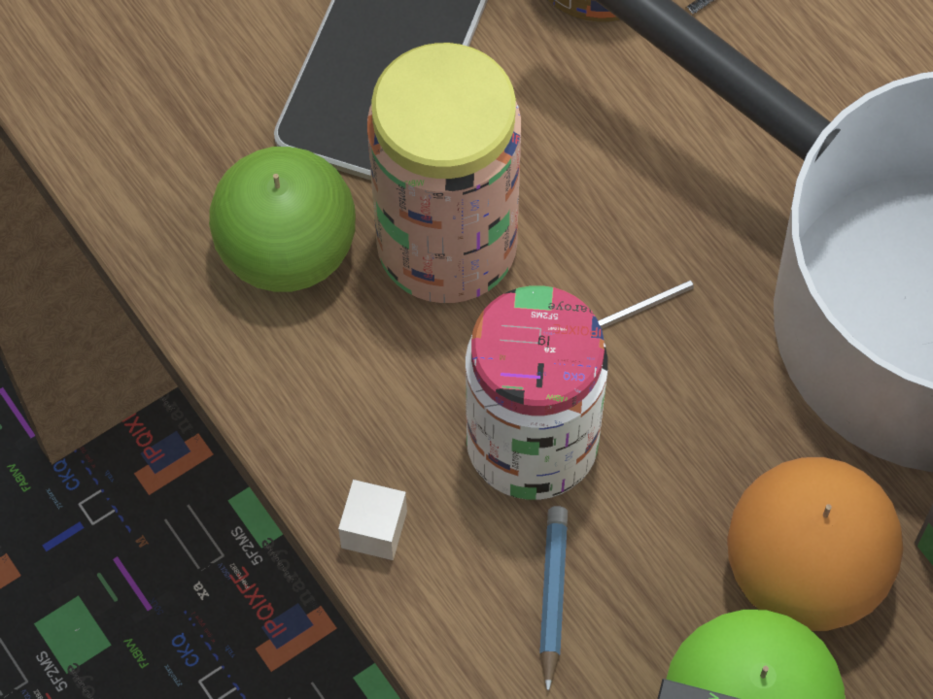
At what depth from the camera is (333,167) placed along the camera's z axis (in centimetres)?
114.1

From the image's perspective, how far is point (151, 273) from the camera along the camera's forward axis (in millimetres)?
1169

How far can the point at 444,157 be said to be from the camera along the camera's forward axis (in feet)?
3.400

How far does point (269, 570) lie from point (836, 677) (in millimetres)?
1056

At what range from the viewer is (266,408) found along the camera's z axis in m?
1.137

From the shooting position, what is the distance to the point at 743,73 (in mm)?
1096

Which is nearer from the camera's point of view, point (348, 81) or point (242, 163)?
point (242, 163)

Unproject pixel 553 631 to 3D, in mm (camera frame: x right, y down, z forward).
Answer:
(40, 130, 1080)

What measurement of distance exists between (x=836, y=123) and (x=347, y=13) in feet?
0.910

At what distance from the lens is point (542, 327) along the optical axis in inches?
40.55

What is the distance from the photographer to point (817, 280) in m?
1.161

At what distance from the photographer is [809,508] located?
1037 millimetres

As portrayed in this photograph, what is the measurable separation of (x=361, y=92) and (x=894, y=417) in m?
0.325

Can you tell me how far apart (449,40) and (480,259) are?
152 mm

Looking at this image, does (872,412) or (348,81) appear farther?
(348,81)

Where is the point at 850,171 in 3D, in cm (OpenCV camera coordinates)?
(19.0, -8.8, 115.8)
